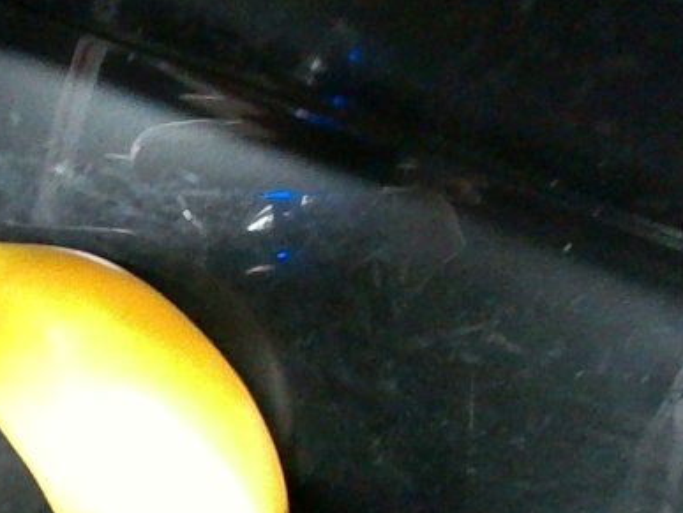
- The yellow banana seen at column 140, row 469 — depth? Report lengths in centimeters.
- The estimated depth of the yellow banana seen at column 140, row 469 from the camera is 10.8cm.
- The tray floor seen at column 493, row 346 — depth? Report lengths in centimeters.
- The estimated depth of the tray floor seen at column 493, row 346 from the camera is 14.4cm.
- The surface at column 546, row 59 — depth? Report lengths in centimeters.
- The estimated depth of the surface at column 546, row 59 from the camera is 9.6cm.
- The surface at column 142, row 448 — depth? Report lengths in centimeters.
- The estimated depth of the surface at column 142, row 448 from the camera is 10.8cm.
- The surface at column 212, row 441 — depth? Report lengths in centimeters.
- The estimated depth of the surface at column 212, row 441 from the camera is 11.3cm.
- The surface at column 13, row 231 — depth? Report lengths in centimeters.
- The estimated depth of the surface at column 13, row 231 from the camera is 13.7cm.
